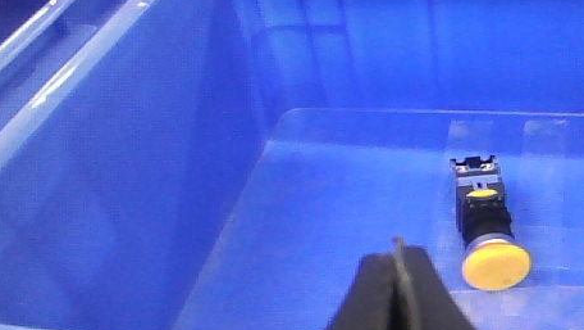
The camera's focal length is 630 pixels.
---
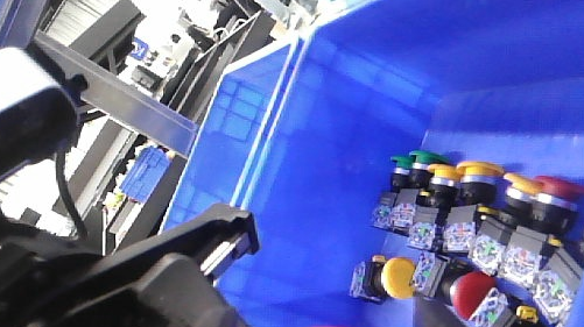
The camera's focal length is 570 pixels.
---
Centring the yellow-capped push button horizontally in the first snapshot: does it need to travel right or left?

left

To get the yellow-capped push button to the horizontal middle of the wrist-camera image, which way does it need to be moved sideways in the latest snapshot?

left

